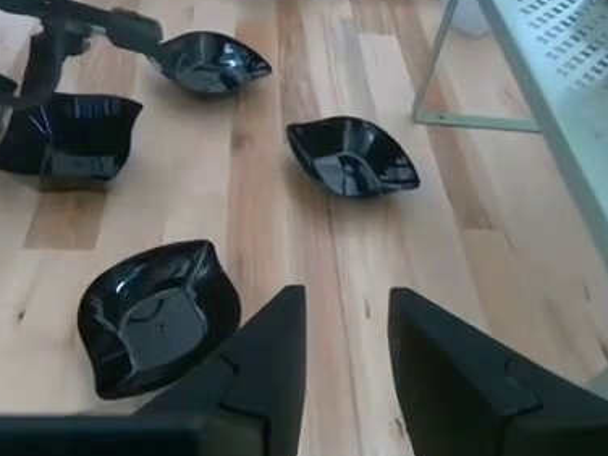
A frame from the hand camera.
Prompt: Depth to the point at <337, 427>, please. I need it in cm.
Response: Estimated at 29.7 cm.

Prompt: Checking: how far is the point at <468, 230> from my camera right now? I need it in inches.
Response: It's roughly 16.1 in from the lens.

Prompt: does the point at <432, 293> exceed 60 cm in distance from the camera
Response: no

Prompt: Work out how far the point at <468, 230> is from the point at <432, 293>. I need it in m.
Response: Approximately 0.072 m.

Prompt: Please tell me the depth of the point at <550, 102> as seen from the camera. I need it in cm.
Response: I'd say 26.1 cm.

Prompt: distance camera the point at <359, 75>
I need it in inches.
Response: The camera is 20.6 in from the point at <359, 75>.

